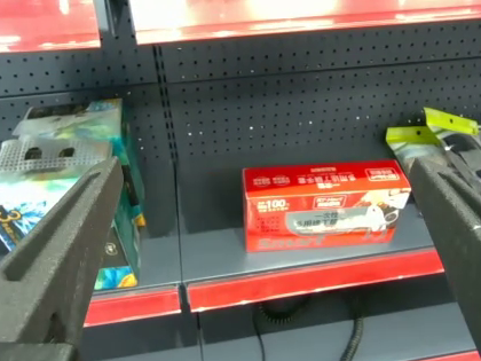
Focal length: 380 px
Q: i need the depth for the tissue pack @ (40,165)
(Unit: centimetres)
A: 44.7 centimetres.
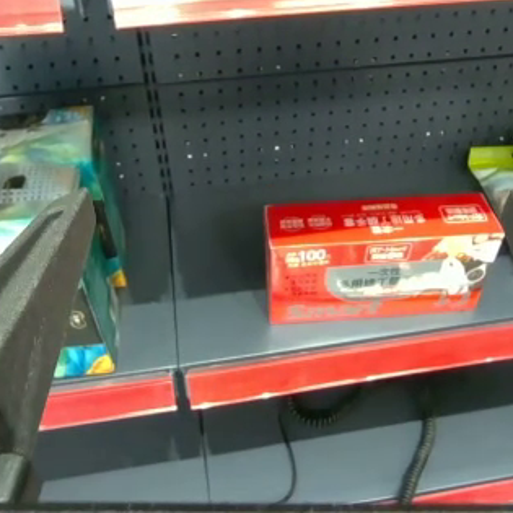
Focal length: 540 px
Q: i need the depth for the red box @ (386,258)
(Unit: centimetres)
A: 54.2 centimetres.
